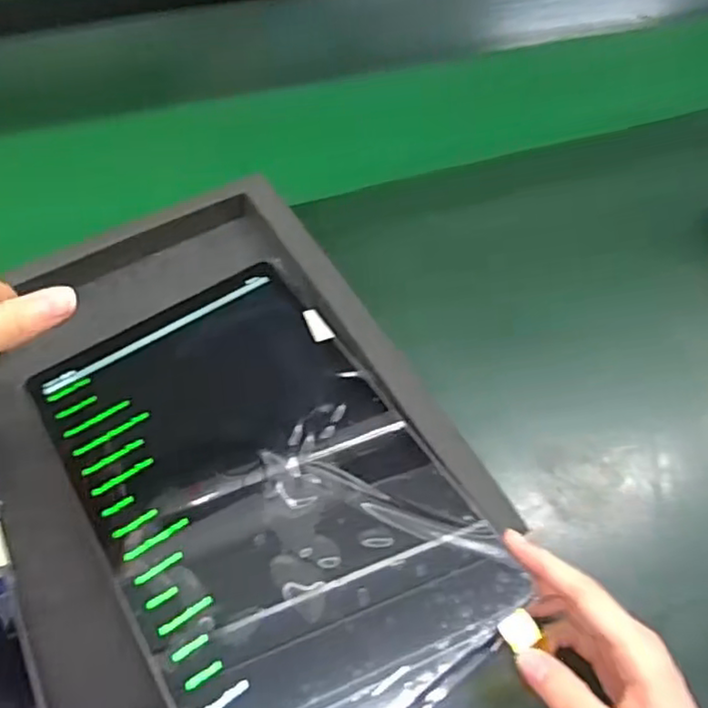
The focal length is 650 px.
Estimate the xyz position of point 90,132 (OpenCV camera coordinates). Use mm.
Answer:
(-434, -366, 1028)

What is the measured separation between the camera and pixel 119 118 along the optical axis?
1.033m

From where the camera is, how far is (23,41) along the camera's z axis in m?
0.894

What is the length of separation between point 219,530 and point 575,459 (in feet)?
0.768

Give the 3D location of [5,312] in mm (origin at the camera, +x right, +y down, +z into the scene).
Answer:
(-136, -17, 250)

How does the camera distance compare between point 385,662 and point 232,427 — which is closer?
point 385,662

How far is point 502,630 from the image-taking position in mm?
323

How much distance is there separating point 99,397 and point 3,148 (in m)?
0.808

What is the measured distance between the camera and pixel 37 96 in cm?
95.7

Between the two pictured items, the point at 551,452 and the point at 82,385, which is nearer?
the point at 82,385

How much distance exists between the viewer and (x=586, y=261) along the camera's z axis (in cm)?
54.7

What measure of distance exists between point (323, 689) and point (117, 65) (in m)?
0.957

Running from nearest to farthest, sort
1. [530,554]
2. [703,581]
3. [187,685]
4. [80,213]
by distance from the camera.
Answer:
[187,685]
[530,554]
[703,581]
[80,213]

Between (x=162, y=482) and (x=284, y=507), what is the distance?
6.7 cm

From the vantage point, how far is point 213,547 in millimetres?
332

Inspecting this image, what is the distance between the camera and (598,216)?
0.552 meters

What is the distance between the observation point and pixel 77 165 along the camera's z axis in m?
1.054

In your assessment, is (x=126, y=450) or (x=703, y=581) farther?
(x=703, y=581)

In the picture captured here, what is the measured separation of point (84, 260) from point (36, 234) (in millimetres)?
781

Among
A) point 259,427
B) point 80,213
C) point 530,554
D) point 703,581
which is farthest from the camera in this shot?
point 80,213

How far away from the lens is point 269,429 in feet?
1.212

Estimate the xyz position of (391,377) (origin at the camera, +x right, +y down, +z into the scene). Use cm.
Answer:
(2.2, 1.3, 38.8)

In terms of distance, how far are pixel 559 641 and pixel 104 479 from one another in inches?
10.09
